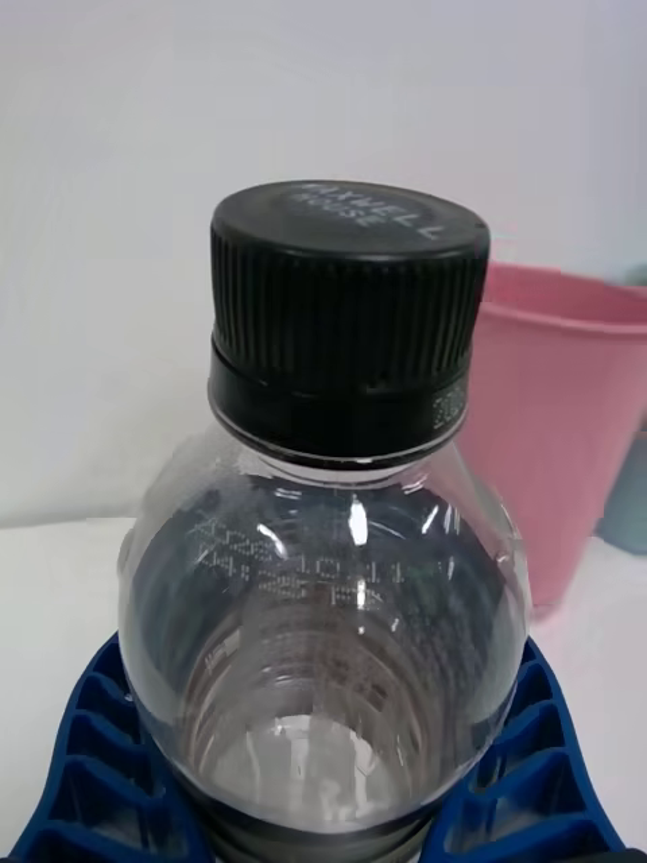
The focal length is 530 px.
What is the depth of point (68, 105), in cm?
32.3
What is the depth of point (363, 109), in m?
0.365
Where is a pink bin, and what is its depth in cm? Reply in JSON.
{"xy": [558, 387], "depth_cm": 28.6}
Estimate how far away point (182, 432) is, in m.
0.444
